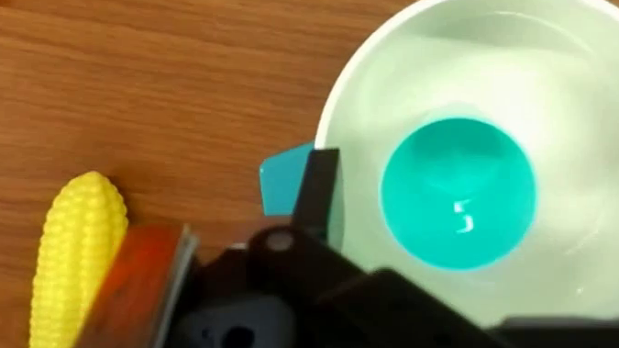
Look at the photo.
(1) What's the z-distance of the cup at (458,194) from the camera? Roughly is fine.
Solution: 23 centimetres
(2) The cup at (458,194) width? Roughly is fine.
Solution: 5 centimetres
